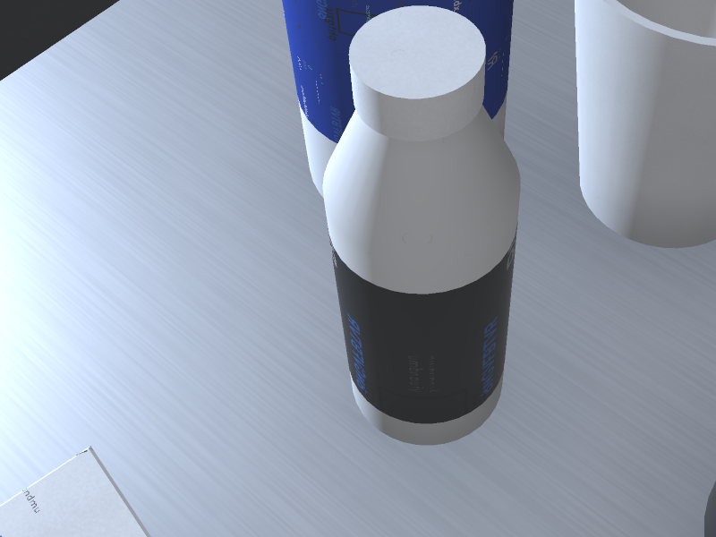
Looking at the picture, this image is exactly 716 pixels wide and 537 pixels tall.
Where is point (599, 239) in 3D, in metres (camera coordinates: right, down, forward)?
(0.087, -0.011, 0.363)

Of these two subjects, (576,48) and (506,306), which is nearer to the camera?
(506,306)

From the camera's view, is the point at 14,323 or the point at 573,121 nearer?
the point at 14,323

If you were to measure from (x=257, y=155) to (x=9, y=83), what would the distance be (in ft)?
0.40

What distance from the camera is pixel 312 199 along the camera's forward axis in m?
0.38

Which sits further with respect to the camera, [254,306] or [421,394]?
[254,306]

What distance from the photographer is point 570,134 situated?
39.4 cm

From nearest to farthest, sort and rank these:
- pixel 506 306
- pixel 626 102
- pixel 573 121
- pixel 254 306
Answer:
pixel 506 306, pixel 626 102, pixel 254 306, pixel 573 121

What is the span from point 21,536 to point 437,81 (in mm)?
144

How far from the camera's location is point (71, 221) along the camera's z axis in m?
0.39

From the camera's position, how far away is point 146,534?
237mm

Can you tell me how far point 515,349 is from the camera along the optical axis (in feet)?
1.11

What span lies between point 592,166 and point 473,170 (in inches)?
5.08

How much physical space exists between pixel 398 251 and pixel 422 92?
0.04m

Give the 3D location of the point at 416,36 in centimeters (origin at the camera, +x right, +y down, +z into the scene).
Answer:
(1.3, -5.2, 22.2)

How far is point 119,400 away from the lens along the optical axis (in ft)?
1.11

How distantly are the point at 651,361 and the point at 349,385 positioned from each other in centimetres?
10.0

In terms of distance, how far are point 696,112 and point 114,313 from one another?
207 millimetres

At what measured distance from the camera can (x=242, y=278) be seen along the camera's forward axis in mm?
364

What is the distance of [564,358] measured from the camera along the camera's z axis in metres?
0.34

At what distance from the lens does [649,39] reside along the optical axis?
277mm

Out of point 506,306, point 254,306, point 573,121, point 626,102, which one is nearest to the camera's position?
point 506,306

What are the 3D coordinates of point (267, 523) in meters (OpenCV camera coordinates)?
(-0.028, 0.078, 0.308)
